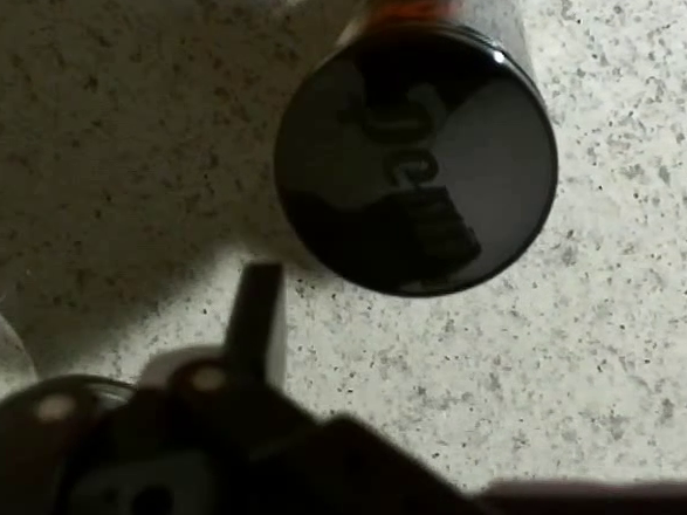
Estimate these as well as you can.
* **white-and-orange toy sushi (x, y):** Not in frame
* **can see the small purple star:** No
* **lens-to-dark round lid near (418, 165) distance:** 229 millimetres
